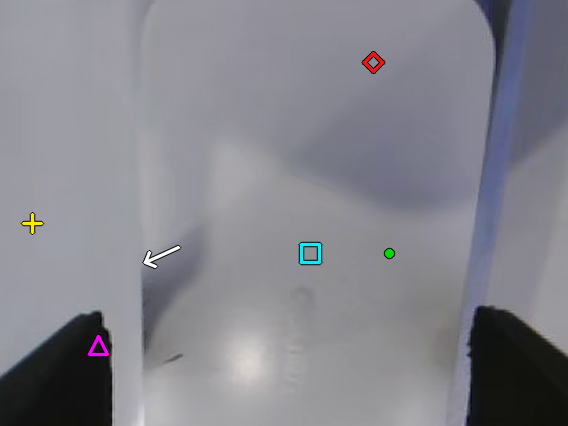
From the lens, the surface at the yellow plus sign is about 16.2 centimeters away.
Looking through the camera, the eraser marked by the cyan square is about 12.4 centimeters away.
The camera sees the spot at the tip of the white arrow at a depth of 12.7 centimeters.
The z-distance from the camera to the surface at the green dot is 12.4 centimeters.
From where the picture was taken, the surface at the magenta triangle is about 11.2 centimeters away.
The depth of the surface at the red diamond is 11.8 centimeters.
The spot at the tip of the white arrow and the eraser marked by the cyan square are 3.2 centimeters apart.
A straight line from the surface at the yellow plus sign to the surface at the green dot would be 9.0 centimeters long.
